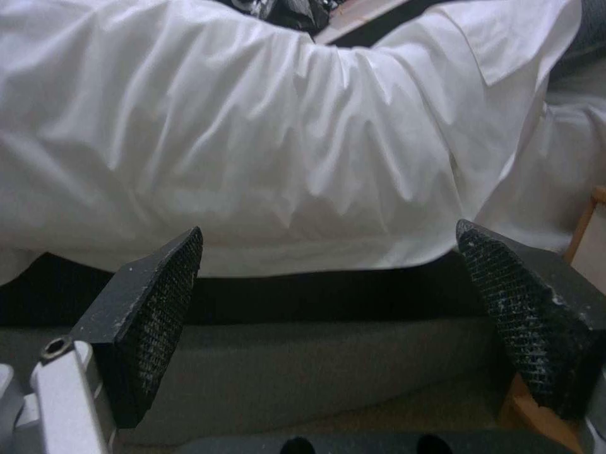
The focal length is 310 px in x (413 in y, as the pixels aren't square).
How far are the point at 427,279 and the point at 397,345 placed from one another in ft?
0.386

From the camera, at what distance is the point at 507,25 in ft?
1.308

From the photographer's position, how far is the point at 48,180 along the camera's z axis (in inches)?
13.14

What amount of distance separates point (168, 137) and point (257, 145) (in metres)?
0.104

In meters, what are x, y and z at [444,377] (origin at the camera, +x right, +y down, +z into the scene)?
(0.328, 0.265, 0.701)

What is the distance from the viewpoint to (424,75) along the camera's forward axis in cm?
41.4

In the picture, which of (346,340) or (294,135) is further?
(346,340)

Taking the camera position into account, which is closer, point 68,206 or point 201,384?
point 68,206

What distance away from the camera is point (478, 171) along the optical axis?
0.433 meters

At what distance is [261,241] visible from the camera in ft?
1.414

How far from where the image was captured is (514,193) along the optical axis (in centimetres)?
51.7

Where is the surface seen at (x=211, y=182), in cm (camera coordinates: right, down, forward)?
(-11.6, -4.1, 38.4)

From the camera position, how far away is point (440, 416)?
68.2 cm

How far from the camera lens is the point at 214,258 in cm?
43.7

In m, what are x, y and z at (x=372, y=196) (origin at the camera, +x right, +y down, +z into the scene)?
(0.096, -0.031, 0.426)

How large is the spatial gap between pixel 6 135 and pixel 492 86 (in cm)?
57.7

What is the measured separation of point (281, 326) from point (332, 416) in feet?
0.715

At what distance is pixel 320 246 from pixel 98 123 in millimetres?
296

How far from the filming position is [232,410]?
0.557m

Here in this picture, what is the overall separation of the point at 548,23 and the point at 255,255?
1.510 ft
